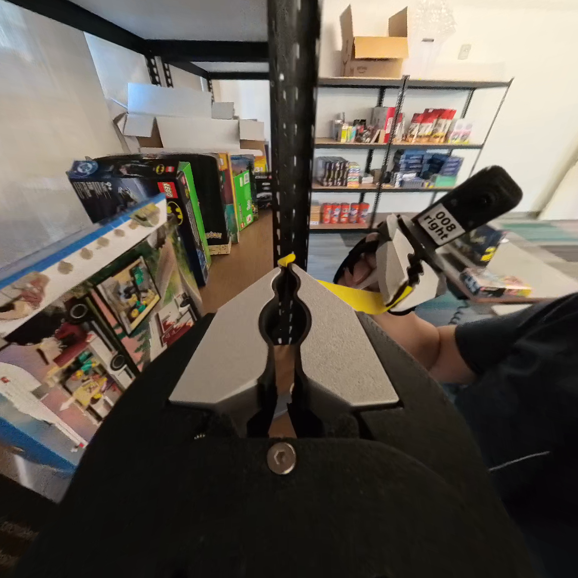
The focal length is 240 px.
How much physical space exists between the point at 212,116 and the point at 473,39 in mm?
3869

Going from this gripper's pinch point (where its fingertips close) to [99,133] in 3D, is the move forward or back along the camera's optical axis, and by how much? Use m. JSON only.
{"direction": "forward", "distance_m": 0.651}

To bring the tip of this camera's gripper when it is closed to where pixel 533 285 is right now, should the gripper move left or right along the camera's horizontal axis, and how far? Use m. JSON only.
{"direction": "right", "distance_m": 1.498}

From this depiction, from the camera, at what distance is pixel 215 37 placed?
104.8 cm

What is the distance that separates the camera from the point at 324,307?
9.9 cm

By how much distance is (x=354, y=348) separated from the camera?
8.0 cm

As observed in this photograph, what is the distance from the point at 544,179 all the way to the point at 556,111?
971mm

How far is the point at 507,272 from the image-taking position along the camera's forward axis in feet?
5.242

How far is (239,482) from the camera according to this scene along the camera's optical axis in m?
0.047

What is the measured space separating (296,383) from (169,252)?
0.851 feet

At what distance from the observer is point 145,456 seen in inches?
2.12

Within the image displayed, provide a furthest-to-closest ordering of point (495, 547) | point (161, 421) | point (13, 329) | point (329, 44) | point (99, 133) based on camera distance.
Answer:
point (329, 44)
point (99, 133)
point (13, 329)
point (161, 421)
point (495, 547)

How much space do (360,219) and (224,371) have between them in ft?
13.074

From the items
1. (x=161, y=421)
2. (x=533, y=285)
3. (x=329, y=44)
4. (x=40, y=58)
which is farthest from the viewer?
(x=329, y=44)

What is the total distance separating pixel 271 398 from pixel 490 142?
4970 mm

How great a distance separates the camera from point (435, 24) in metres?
2.472

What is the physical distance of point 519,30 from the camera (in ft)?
9.416

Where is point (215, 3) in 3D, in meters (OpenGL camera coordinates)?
(-0.210, 0.816, -0.693)

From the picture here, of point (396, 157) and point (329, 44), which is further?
point (396, 157)

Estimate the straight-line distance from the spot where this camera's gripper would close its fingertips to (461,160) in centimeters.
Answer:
412.4

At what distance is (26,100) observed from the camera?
0.571m

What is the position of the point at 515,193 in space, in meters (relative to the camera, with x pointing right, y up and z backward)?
(0.198, 0.083, -0.212)

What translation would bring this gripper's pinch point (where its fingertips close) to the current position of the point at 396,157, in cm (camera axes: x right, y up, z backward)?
(158.1, 190.5, -339.8)

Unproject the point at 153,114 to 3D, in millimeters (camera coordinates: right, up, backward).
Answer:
(-510, 654, -910)

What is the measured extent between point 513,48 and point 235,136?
4.246m

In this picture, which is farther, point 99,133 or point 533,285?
point 533,285

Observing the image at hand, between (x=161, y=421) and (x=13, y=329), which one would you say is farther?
(x=13, y=329)
